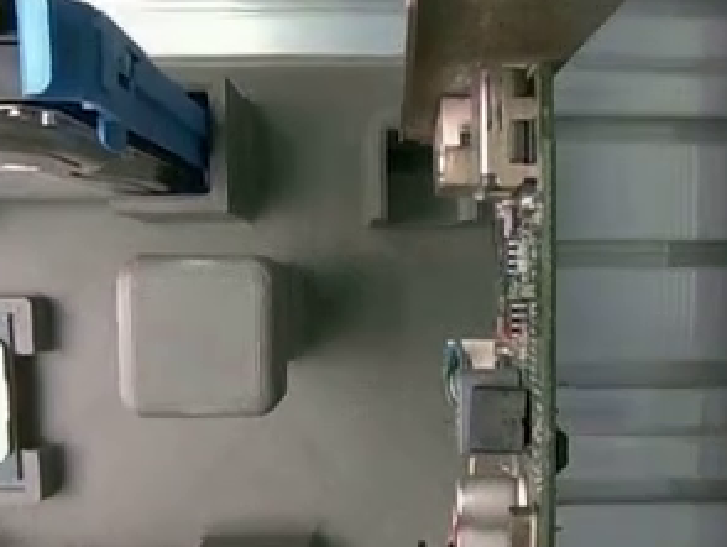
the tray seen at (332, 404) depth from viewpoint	31.4 centimeters
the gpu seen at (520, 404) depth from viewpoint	12.5 centimeters
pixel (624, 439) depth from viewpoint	31.5 centimeters
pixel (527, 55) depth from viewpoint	11.5 centimeters
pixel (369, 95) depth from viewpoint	31.5 centimeters
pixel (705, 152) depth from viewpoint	31.2 centimeters
